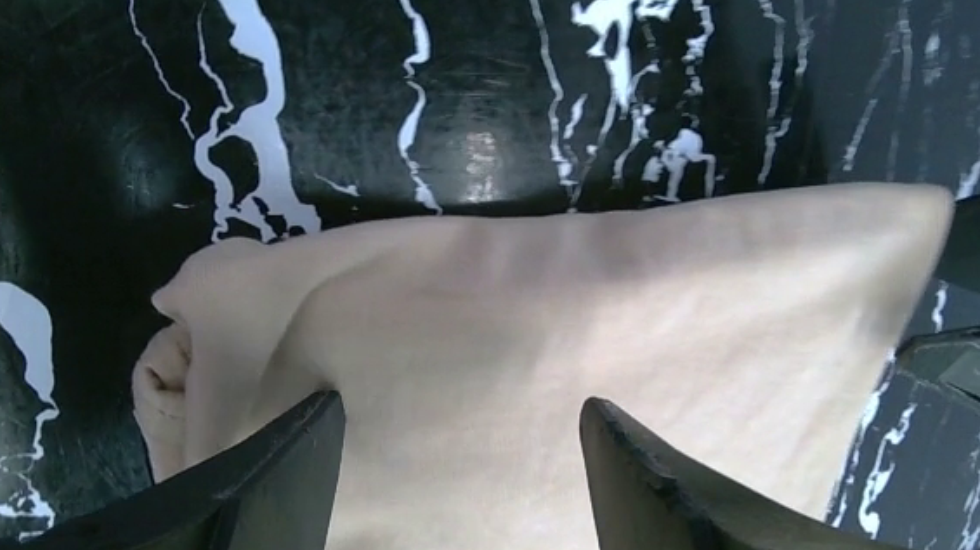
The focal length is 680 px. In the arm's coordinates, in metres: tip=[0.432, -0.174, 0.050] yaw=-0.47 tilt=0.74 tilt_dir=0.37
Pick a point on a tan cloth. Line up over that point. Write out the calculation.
Tan cloth: pixel (738, 320)
Where the gripper would land: (429, 389)
Offset right in the picture ≈ 0.095 m
Offset up in the picture ≈ 0.006 m
Picture right, in the arm's axes = (cos(yaw), sin(yaw)) = (cos(-0.47), sin(-0.47)) = (0.892, -0.453)
Picture up, in the arm's axes = (-sin(yaw), cos(yaw)) = (0.453, 0.892)
Move = offset right * picture right + offset up * picture up = 0.095 * (0.892, -0.453) + 0.006 * (0.453, 0.892) = (0.087, -0.038) m
New position = tip + move = (0.432, -0.174) + (0.087, -0.038) = (0.519, -0.212) m
Distance to move = sqrt(0.087^2 + (-0.038)^2) = 0.095 m
Lined up already (within 0.02 m)? 0.095 >= 0.02, so no
